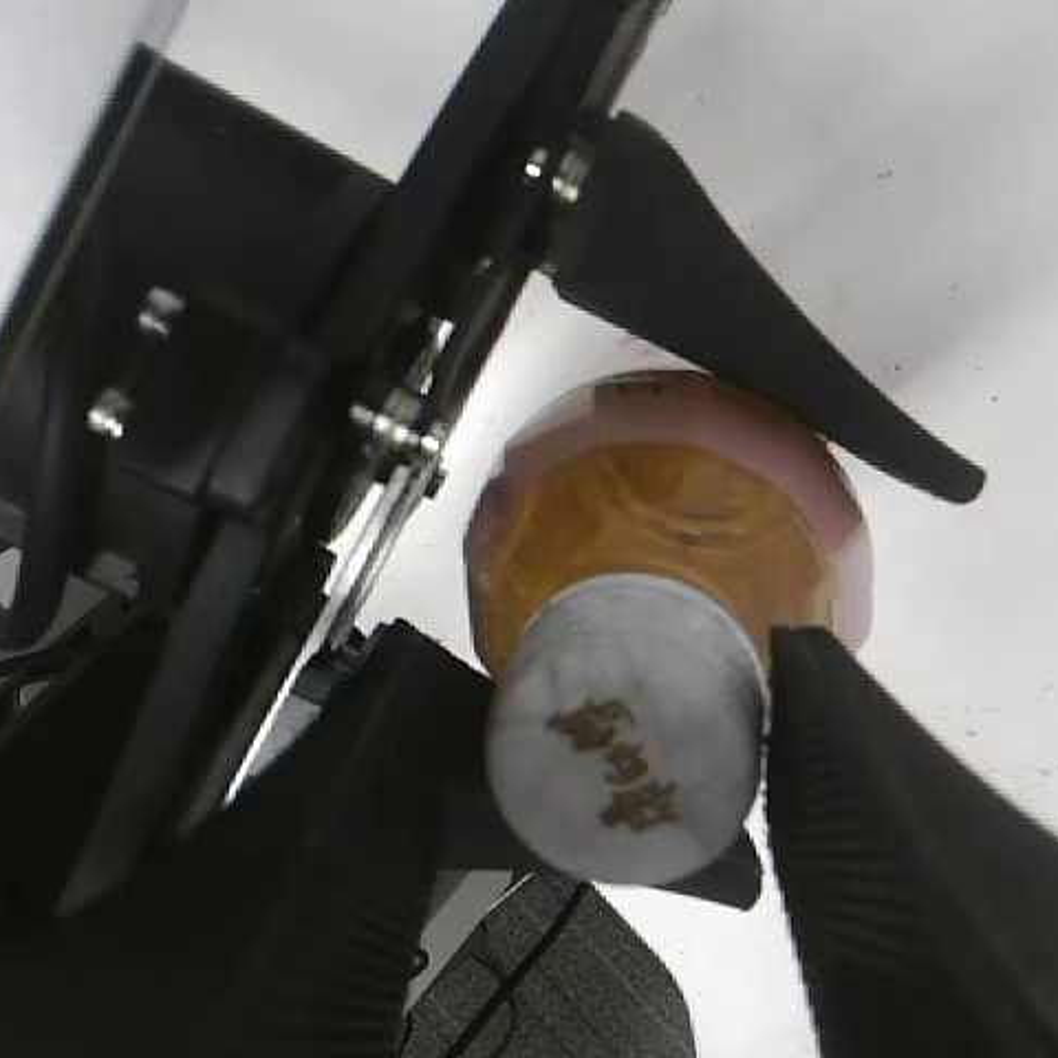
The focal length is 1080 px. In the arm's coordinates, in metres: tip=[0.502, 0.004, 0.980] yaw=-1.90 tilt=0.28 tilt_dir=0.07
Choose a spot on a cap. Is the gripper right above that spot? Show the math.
Cap: at (627, 728)
Going straight down, the gripper lands at: (607, 716)
Offset right in the image ≈ 0.003 m
Offset up in the image ≈ 0.002 m
Image right, in the arm's axes = (cos(yaw), sin(yaw)) = (cos(-1.90), sin(-1.90)) = (-0.323, -0.946)
Image up, in the arm's axes = (-sin(yaw), cos(yaw)) = (0.946, -0.323)
Move = offset right × image right + offset up × image up = 0.003 × (-0.323, -0.946) + 0.002 × (0.946, -0.323) = (0.001, -0.003) m
Target = tip + move = (0.502, 0.004) + (0.001, -0.003) = (0.503, 0.001) m
Length of the move = √(0.001² + (-0.003)²) = 0.003 m
Lined up (within 0.02 m)? 0.003 < 0.02, so yes
